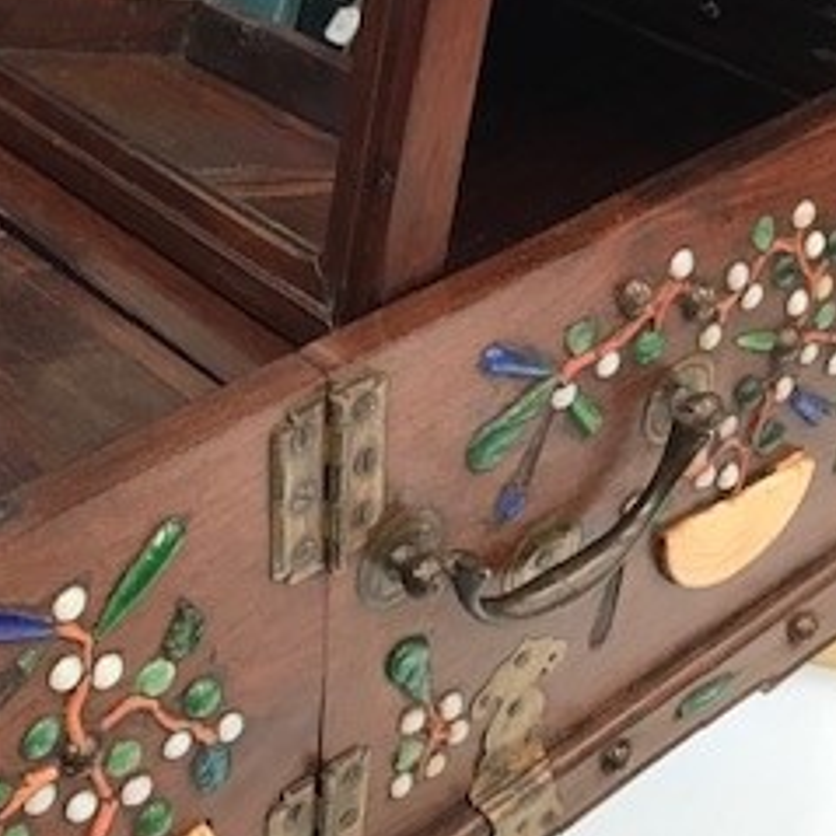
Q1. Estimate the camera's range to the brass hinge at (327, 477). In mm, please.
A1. 616 millimetres

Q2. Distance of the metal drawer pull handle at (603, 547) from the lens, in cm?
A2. 65.6 centimetres

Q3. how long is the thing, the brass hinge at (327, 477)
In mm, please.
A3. 49 millimetres

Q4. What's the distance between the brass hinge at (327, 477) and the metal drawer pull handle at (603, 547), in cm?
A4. 8.3 centimetres

